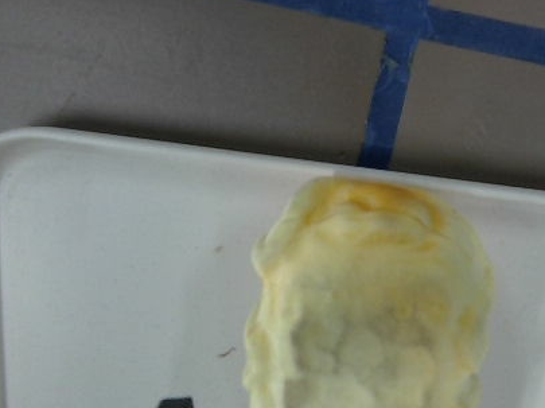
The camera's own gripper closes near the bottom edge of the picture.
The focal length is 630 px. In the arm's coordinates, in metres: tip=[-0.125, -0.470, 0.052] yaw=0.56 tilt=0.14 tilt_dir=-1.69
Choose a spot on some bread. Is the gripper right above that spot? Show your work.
Bread: at (366, 326)
Spot straight below the gripper: (381, 388)
Error right in the picture ≈ -0.004 m
Error up in the picture ≈ 0.018 m
Picture right, in the arm's axes = (cos(yaw), sin(yaw)) = (cos(0.56), sin(0.56)) = (0.847, 0.531)
Picture up, in the arm's axes = (-sin(yaw), cos(yaw)) = (-0.531, 0.847)
Move = error right * picture right + error up * picture up = -0.004 * (0.847, 0.531) + 0.018 * (-0.531, 0.847) = (-0.013, 0.013) m
New position = tip + move = (-0.125, -0.470) + (-0.013, 0.013) = (-0.138, -0.457) m
Distance to move = sqrt((-0.013)^2 + 0.013^2) = 0.018 m
Lined up (within 0.02 m)? 0.018 < 0.02, so yes
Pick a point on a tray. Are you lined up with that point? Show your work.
Tray: at (104, 282)
Spot straight below the gripper: (381, 388)
Error right in the picture ≈ -0.096 m
Error up in the picture ≈ 0.012 m
Picture right, in the arm's axes = (cos(yaw), sin(yaw)) = (cos(0.56), sin(0.56)) = (0.847, 0.531)
Picture up, in the arm's axes = (-sin(yaw), cos(yaw)) = (-0.531, 0.847)
Move = error right * picture right + error up * picture up = -0.096 * (0.847, 0.531) + 0.012 * (-0.531, 0.847) = (-0.088, -0.041) m
New position = tip + move = (-0.125, -0.470) + (-0.088, -0.041) = (-0.213, -0.511) m
Distance to move = sqrt((-0.088)^2 + (-0.041)^2) = 0.097 m
Lined up (within 0.02 m)? 0.097 >= 0.02, so no
